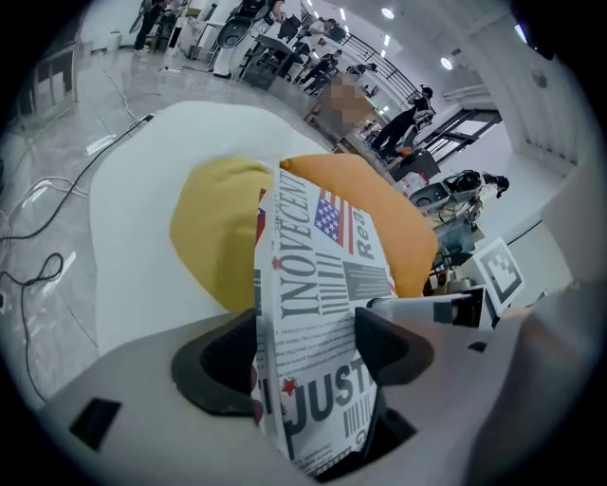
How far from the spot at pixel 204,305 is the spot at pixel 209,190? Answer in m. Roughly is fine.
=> 0.16 m
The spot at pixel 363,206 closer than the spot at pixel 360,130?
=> yes
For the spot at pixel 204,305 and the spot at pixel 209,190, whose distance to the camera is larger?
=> the spot at pixel 209,190
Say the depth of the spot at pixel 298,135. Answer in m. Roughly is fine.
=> 0.46 m
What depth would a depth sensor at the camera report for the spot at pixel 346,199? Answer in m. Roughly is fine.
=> 0.32 m
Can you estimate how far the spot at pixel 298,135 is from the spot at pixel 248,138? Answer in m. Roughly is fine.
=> 0.26 m
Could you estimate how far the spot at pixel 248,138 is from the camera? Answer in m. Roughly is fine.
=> 0.28 m
